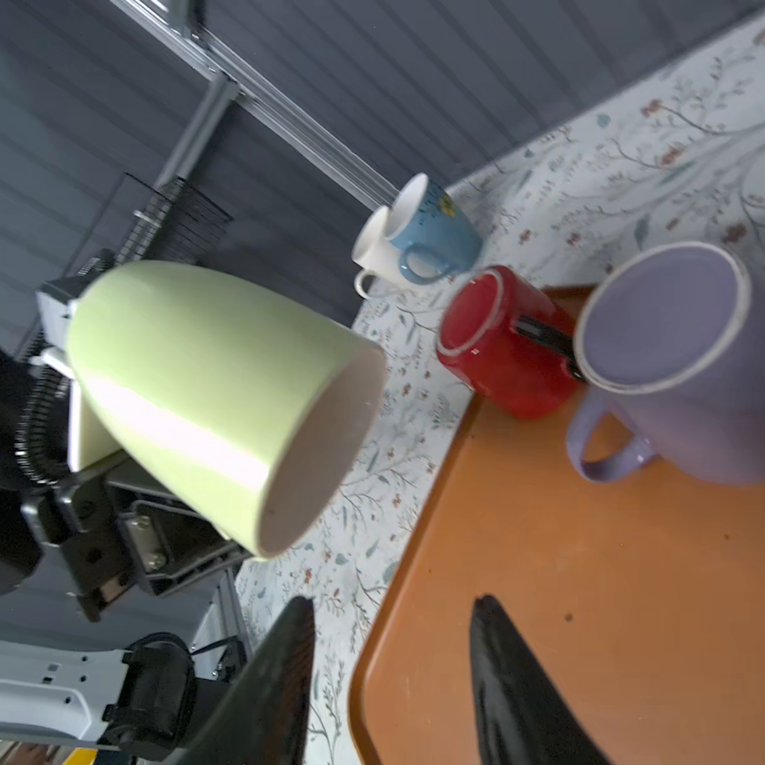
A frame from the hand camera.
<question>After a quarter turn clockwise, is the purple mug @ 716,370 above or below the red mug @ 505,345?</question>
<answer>Below</answer>
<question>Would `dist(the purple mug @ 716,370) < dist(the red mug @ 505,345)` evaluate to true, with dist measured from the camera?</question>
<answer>Yes</answer>
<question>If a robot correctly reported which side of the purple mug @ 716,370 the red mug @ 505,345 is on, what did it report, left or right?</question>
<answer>Left</answer>
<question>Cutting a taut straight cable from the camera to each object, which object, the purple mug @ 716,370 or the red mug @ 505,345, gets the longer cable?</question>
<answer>The red mug</answer>
